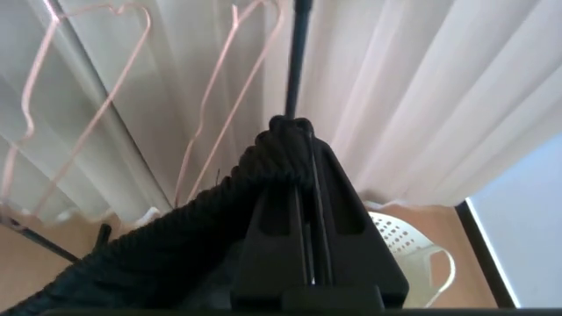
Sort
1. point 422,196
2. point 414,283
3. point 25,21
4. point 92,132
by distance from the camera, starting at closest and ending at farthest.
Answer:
1. point 25,21
2. point 92,132
3. point 414,283
4. point 422,196

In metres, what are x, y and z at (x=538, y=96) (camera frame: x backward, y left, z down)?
(-0.829, -0.761, -0.184)

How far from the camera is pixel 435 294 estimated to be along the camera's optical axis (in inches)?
36.35

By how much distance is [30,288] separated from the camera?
1137mm

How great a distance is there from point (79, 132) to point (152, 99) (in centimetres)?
27.9

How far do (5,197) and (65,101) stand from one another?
2.350 ft

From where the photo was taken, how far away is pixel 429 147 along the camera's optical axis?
1.013 meters

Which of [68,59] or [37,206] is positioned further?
[37,206]

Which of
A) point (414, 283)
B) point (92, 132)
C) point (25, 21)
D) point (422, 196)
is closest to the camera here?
point (25, 21)

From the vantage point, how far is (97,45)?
23.11 inches

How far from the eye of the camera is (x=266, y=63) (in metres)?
0.664

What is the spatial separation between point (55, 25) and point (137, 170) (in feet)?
1.663

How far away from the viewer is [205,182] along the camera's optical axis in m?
1.079

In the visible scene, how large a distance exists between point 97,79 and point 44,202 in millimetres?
803

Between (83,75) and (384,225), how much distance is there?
1092mm

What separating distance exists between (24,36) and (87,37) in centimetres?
14.3

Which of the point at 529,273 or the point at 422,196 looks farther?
the point at 422,196

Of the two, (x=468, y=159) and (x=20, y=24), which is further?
(x=468, y=159)

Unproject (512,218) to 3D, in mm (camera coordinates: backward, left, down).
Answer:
(-1138, -937, 238)

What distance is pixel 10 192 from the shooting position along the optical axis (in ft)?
3.562

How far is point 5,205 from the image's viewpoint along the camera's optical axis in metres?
1.163

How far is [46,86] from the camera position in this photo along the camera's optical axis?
68.7cm

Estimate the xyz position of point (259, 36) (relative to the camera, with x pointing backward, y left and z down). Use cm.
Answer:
(-61.1, 4.6, -26.5)
